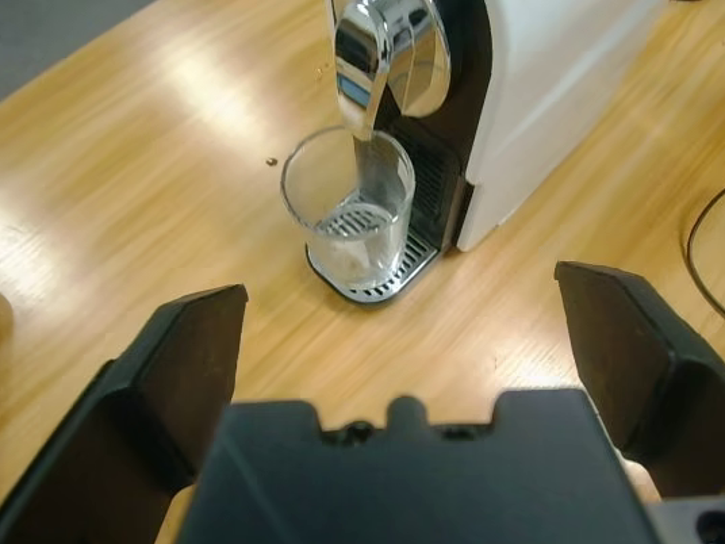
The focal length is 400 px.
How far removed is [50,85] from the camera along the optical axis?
418 mm

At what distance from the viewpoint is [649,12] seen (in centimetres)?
24.0

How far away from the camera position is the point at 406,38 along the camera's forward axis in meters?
0.166

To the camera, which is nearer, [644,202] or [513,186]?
[513,186]

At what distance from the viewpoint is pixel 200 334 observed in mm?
99

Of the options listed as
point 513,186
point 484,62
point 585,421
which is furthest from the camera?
point 513,186

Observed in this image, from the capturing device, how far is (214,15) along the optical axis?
1.465 ft

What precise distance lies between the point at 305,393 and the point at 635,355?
0.239m

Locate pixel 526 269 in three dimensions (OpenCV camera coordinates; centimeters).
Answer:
(13.2, -0.2, 31.5)

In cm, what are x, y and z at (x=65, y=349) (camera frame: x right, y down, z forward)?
(-21.8, 5.8, 30.8)

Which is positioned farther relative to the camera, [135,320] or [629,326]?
[135,320]

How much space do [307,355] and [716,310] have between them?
0.320 m

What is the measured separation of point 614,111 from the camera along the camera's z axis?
0.375m

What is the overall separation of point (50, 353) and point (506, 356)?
1.103ft

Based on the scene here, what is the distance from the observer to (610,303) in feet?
0.293

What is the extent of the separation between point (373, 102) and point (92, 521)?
6.59 inches

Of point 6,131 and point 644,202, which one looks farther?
point 6,131

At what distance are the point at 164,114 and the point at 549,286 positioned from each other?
1.215 ft

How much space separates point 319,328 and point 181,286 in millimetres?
113

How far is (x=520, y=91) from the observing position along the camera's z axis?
0.586 feet

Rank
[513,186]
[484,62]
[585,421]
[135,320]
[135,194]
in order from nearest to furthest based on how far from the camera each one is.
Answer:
[585,421]
[484,62]
[513,186]
[135,320]
[135,194]

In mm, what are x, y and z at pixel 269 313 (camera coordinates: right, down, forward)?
(-70, 32, 311)

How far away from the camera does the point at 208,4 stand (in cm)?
45.4
